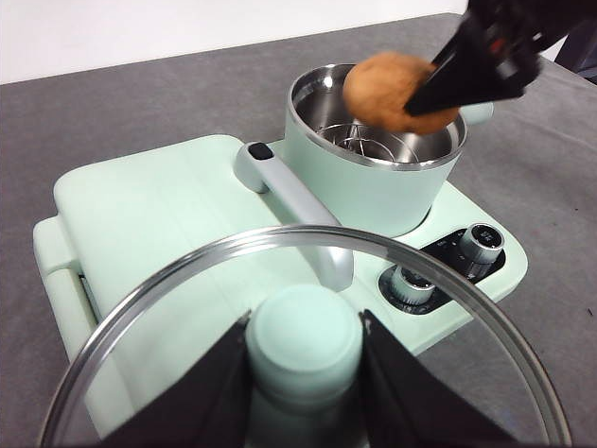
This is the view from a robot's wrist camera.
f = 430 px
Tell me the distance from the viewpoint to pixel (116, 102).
roughly 0.573 m
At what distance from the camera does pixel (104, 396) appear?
roughly 0.243 m
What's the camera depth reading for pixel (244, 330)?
roughly 0.108 m
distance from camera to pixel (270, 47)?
roughly 0.736 m
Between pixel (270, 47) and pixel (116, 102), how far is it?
roughly 0.288 m
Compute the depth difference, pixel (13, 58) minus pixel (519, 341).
roughly 0.414 m
